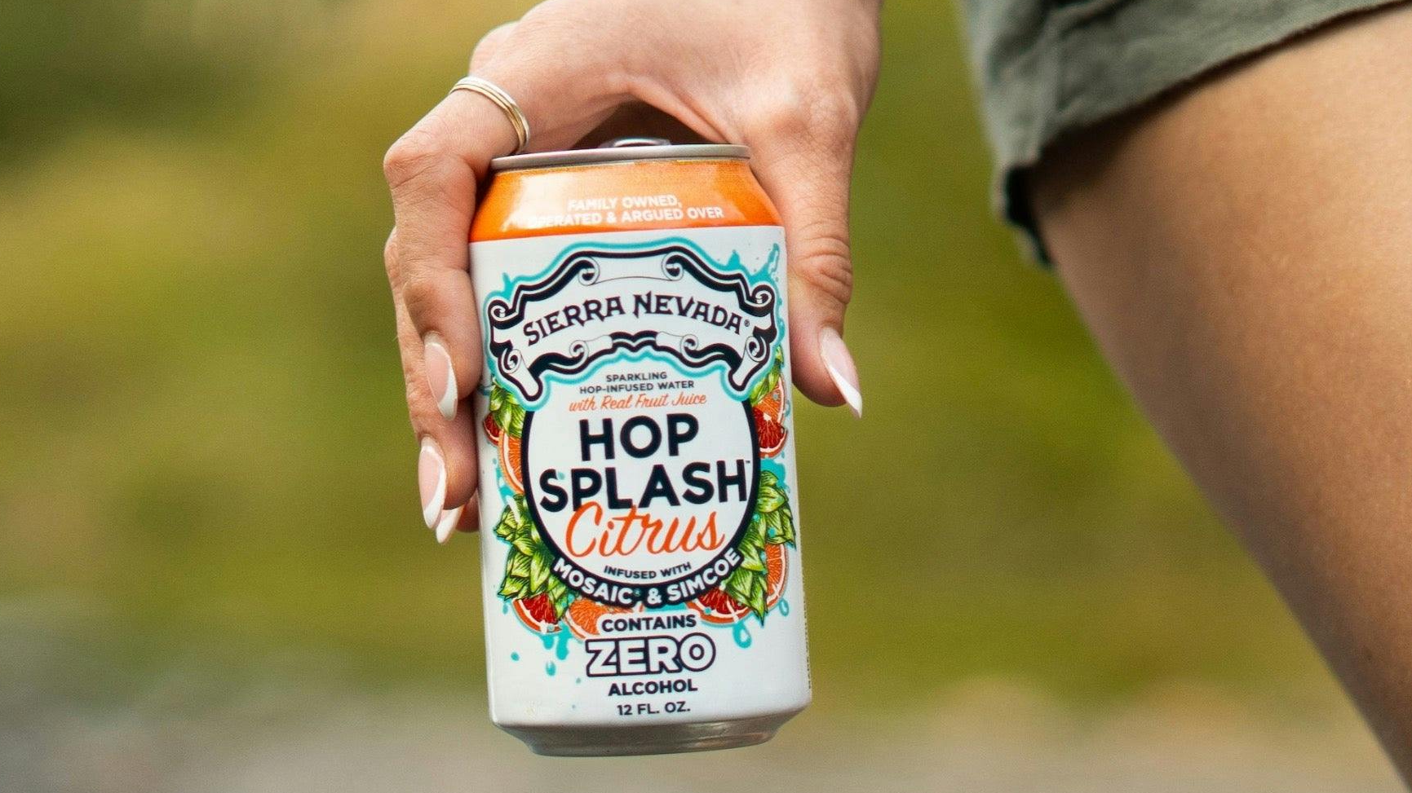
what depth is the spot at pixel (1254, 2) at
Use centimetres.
65
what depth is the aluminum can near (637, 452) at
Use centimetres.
63
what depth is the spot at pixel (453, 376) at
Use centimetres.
63
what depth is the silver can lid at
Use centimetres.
65
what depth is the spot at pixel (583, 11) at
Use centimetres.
65
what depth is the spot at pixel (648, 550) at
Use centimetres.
63
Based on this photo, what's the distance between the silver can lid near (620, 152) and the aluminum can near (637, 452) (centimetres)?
6
